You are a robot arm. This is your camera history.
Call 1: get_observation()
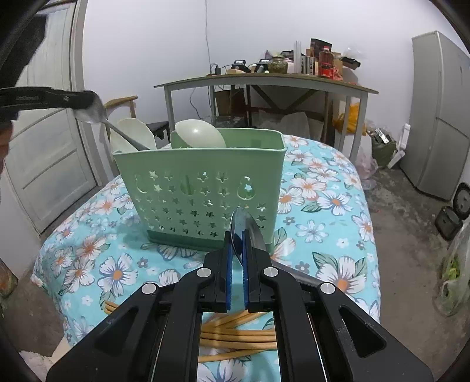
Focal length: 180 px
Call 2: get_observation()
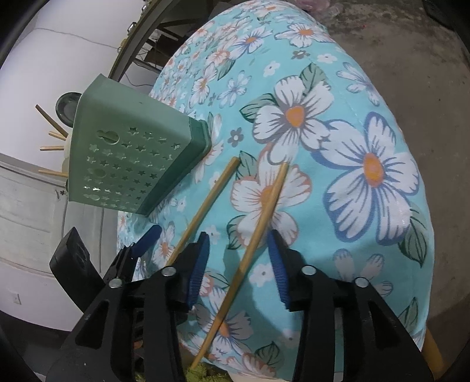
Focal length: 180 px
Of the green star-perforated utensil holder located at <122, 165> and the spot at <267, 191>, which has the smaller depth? The spot at <267, 191>
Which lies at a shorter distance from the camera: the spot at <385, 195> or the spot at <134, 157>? The spot at <385, 195>
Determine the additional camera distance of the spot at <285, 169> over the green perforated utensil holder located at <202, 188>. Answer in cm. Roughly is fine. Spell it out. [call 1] Twenty centimetres
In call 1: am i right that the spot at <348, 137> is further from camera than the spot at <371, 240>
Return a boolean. True
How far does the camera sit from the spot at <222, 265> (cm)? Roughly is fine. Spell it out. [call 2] Thirteen centimetres
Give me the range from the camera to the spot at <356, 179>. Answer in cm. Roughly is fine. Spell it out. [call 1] Thirty-six centimetres
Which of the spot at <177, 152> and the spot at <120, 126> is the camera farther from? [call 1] The spot at <120, 126>
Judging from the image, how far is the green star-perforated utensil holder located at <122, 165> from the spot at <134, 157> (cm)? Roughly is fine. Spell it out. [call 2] Two centimetres
